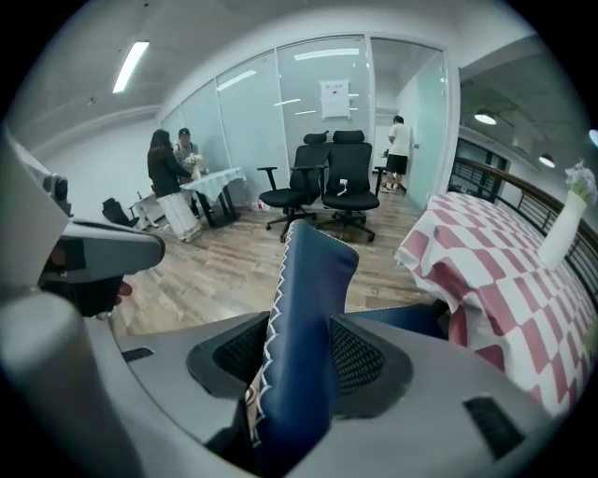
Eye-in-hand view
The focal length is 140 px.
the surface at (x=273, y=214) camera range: 2.18 m.
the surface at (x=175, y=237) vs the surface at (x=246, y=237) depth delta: 0.28 m.
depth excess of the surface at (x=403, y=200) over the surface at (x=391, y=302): 1.40 m.
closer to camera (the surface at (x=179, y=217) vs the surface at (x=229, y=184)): The surface at (x=179, y=217).
